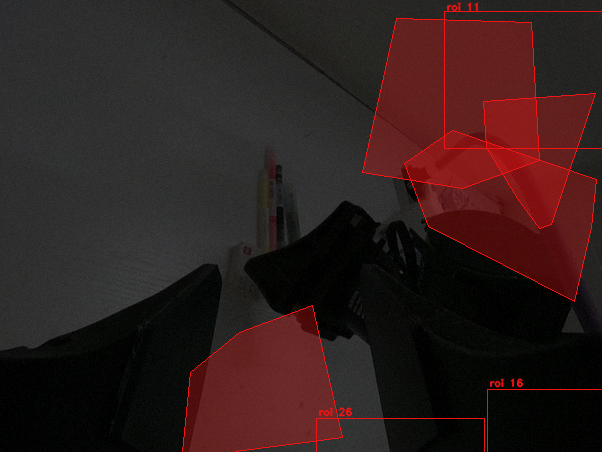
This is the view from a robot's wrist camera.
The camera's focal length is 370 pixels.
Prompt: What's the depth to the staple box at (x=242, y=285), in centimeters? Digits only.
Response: 35.2

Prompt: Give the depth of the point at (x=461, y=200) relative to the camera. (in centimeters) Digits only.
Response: 58.6

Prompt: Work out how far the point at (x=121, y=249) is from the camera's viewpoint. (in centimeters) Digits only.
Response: 30.8

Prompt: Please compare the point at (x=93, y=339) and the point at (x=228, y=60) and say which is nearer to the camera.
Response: point at (x=93, y=339)

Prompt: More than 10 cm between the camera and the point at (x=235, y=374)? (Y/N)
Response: Y.

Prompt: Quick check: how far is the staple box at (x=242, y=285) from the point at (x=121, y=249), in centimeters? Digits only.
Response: 11.1

